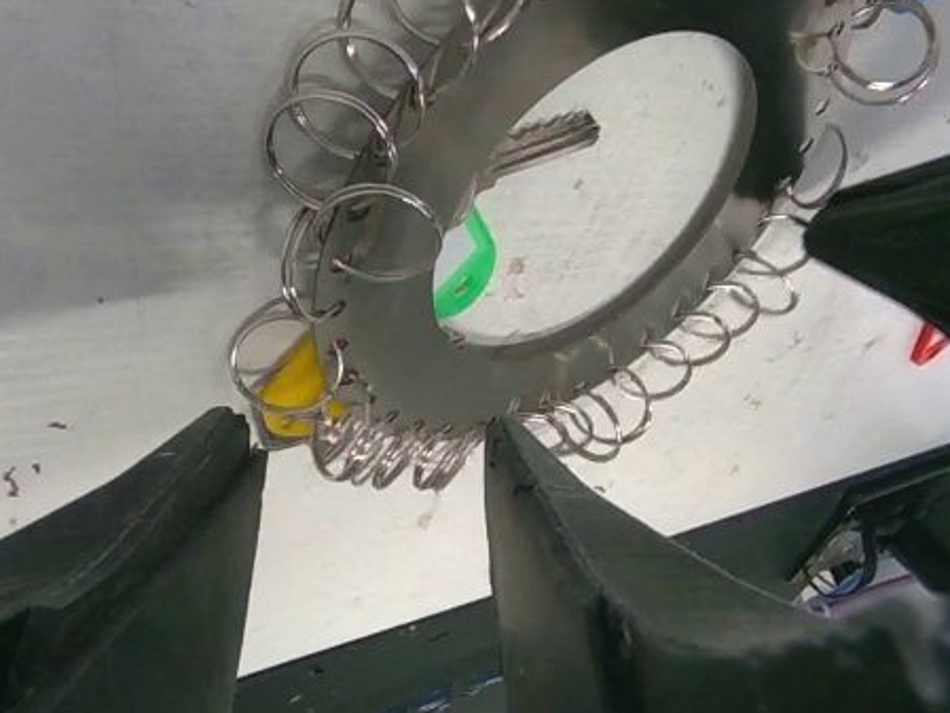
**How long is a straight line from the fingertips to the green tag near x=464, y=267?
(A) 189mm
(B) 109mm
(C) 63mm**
(C)

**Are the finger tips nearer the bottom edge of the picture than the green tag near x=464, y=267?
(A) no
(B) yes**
(B)

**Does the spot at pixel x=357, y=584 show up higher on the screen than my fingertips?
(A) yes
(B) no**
(B)

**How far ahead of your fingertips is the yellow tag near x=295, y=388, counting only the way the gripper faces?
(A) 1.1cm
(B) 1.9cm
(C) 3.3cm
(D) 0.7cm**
(C)

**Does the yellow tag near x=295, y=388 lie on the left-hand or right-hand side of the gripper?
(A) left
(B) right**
(A)

